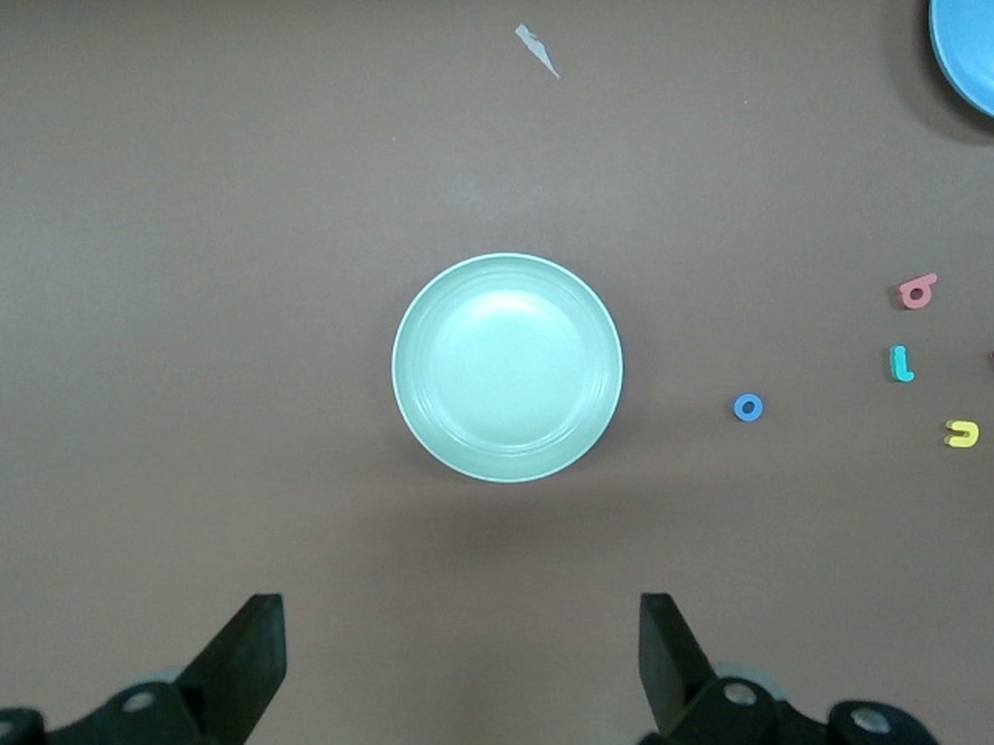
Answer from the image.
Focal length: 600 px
How far to the left or right of where the gripper is pointing is the green plate near <508, 368>? Give it in centimeters.

It's 1.6 centimetres to the right.

what is distance of the green plate near <508, 368> to the camera
Give it in centimeters.

Somewhere near 53.5 centimetres.

